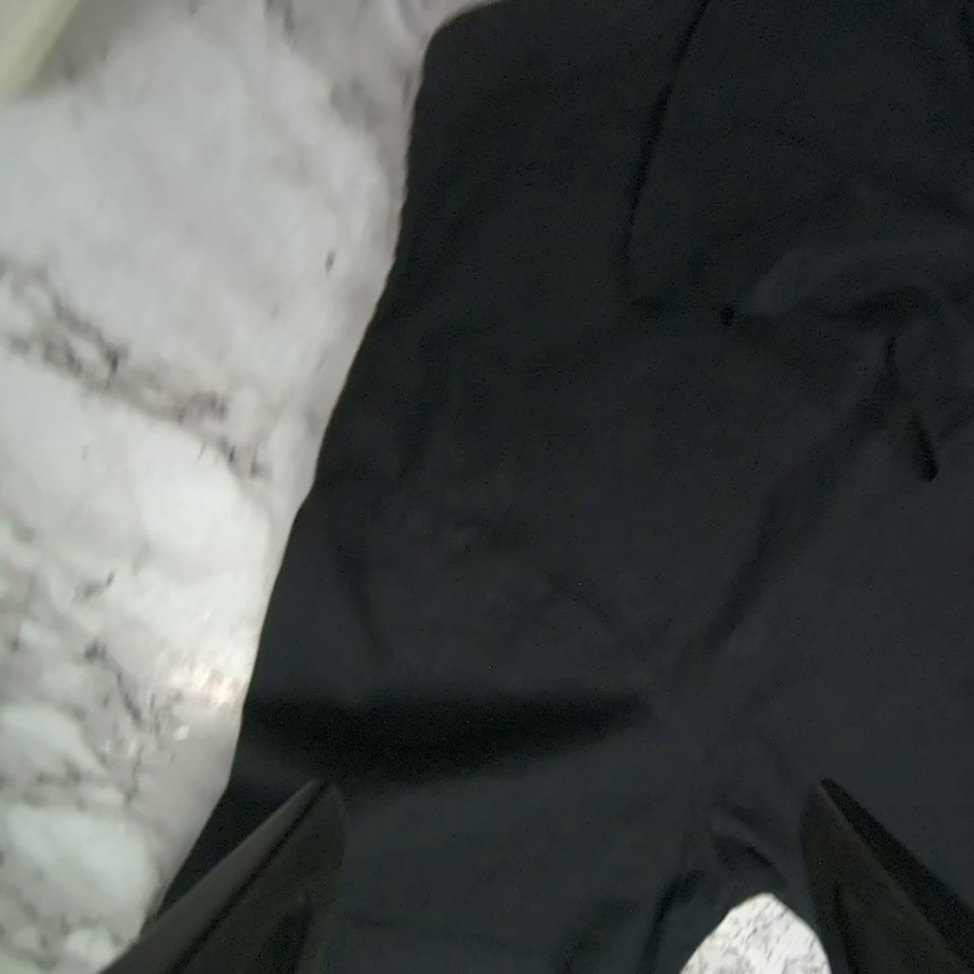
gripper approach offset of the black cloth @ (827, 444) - 0.138m
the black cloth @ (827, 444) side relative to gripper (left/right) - right
